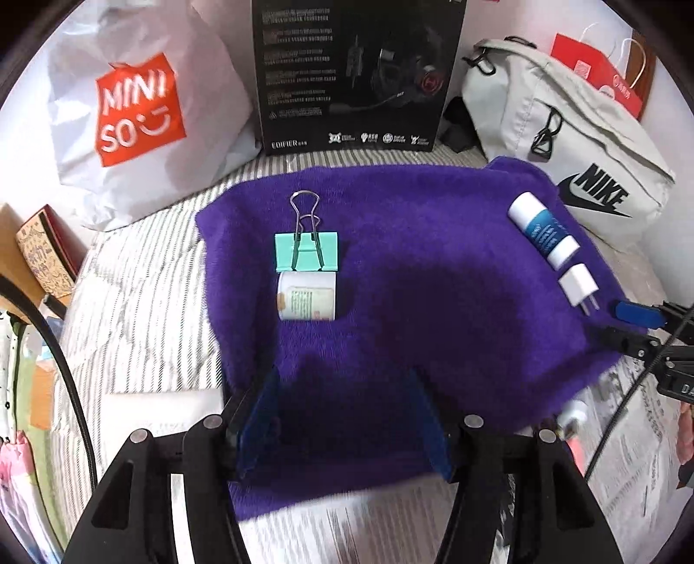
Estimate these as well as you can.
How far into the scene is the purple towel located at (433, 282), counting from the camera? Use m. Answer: Roughly 0.179 m
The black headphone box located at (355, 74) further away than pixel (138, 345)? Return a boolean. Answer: True
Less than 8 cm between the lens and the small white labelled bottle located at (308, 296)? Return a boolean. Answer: False
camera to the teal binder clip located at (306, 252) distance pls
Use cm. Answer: Roughly 17.2 cm
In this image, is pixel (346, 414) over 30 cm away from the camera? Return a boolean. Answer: False
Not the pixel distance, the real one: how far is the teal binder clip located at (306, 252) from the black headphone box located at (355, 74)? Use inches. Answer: Roughly 7.9 in
